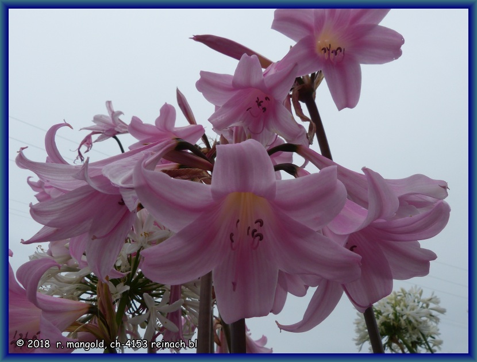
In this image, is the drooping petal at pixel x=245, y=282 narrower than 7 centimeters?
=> yes
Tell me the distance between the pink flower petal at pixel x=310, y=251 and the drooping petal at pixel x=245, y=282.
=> 32 millimeters
